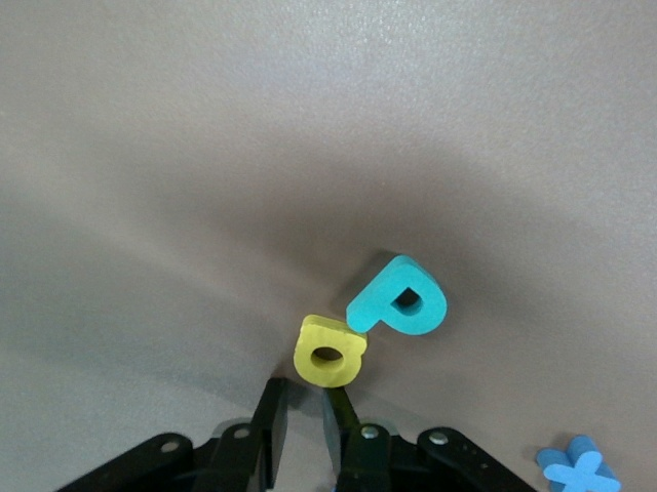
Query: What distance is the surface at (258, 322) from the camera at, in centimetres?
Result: 14.2 centimetres.
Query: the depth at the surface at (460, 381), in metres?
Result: 0.145 metres.
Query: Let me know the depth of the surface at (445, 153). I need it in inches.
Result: 4.7 inches.
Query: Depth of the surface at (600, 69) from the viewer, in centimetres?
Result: 10.8 centimetres.
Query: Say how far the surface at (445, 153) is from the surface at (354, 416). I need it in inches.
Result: 3.5 inches.
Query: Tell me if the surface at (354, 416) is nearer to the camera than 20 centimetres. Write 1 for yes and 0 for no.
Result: 1
